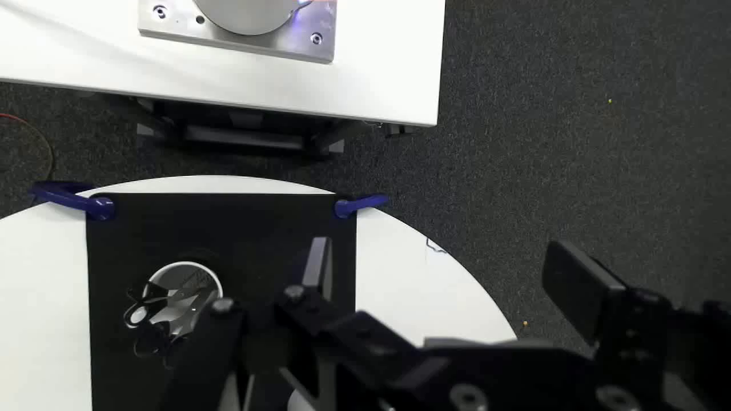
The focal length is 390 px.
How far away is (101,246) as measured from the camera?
528 millimetres

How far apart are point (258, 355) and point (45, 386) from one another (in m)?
0.599

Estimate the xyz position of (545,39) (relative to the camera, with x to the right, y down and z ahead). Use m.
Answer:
(0.728, -0.650, 1.536)

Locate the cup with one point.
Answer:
(184, 264)

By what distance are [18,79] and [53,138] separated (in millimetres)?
799

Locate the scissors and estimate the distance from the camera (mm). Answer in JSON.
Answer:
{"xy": [177, 305], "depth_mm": 487}

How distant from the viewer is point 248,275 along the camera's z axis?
0.579m

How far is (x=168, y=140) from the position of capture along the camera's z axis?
1.200 m

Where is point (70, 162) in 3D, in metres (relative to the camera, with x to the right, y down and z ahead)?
(-0.844, -0.123, 1.142)

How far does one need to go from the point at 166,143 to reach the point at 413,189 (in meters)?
0.833

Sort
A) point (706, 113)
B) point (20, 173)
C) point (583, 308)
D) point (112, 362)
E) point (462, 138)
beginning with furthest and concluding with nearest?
point (706, 113) > point (462, 138) > point (20, 173) > point (112, 362) > point (583, 308)

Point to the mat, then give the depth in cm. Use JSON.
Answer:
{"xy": [240, 228], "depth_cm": 57.3}

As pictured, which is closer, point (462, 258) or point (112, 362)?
point (112, 362)

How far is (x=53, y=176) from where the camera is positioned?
3.716 feet

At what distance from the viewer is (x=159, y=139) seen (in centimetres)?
119.9

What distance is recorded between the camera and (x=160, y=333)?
1.466ft

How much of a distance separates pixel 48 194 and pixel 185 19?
0.280m

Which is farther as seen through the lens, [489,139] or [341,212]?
[489,139]

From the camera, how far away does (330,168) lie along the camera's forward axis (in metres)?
1.346

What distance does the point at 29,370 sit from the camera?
51.5cm
